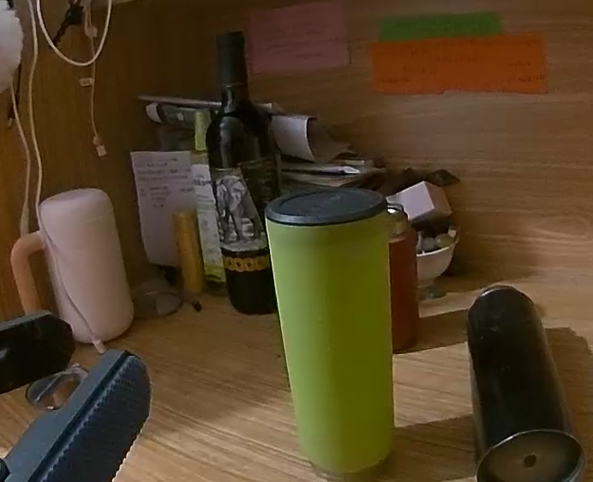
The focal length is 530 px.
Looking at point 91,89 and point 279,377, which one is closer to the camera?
point 279,377

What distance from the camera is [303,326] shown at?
278 mm

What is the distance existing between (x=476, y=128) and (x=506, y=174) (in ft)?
0.209

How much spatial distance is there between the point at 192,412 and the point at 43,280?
0.227m

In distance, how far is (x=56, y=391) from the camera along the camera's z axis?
17.56 inches

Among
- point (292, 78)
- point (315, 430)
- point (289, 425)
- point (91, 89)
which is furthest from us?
point (292, 78)

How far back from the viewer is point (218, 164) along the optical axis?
1.746ft

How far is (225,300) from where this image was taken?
0.620 meters

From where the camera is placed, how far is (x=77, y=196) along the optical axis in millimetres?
502

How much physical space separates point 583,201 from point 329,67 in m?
0.352

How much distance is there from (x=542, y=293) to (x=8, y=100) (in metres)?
0.616

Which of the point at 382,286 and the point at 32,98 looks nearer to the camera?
the point at 382,286

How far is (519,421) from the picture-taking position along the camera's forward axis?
0.263m

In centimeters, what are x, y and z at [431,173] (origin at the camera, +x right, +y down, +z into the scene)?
(15.0, -7.5, 57.1)

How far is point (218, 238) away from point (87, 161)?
18.8 centimetres

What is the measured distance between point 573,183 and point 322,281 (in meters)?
0.398

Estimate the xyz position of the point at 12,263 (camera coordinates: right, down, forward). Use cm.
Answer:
(-28.5, 2.6, 47.2)

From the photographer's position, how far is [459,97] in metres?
0.564

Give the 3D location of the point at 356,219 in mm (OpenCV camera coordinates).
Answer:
(29, -10, 256)

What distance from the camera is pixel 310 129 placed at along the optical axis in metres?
0.567

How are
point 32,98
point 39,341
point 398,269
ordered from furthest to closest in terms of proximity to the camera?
point 32,98 → point 398,269 → point 39,341

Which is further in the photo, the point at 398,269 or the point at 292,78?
the point at 292,78

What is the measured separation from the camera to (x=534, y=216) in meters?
0.560
